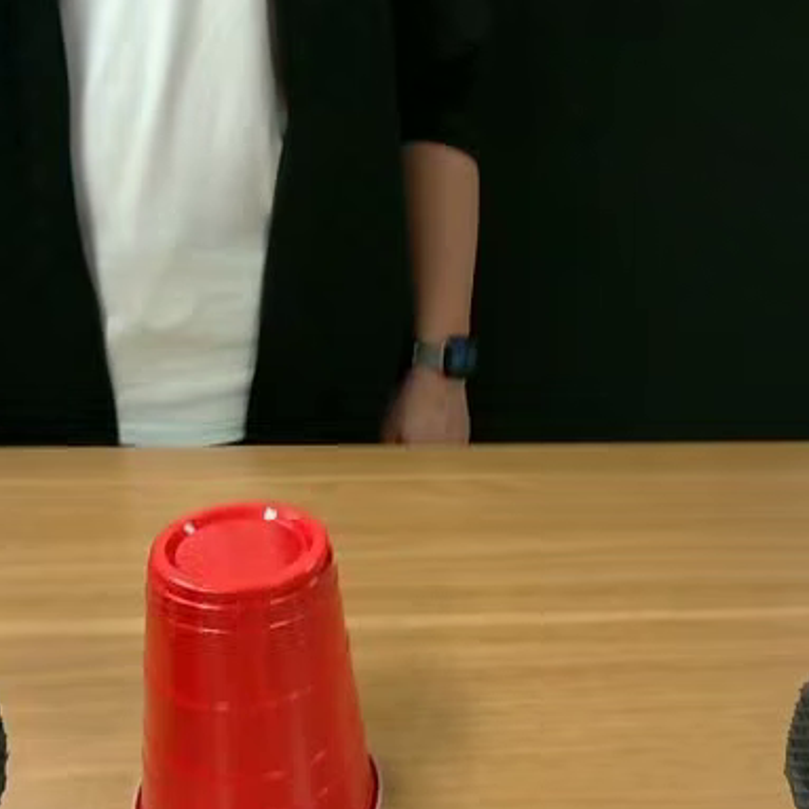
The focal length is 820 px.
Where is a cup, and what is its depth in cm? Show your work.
Position in the image: (262, 793)
Edge pixels: (146, 701), (358, 701)
Span in the image = 358 - 146 = 212 px
Physical span ~ 7.5 cm
Distance from the camera = focal length * physical span / span in the image = 820 * 7.5 / 212 = 29.0 cm
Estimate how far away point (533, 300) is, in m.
0.938
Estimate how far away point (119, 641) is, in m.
0.416
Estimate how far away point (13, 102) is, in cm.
59.2
